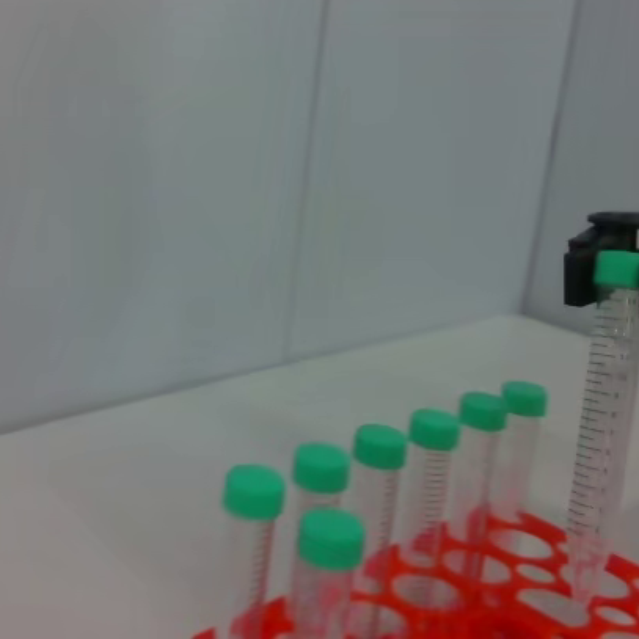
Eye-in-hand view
What would you say the width of the green cap at 332,536 is?
Answer:
2.0 centimeters
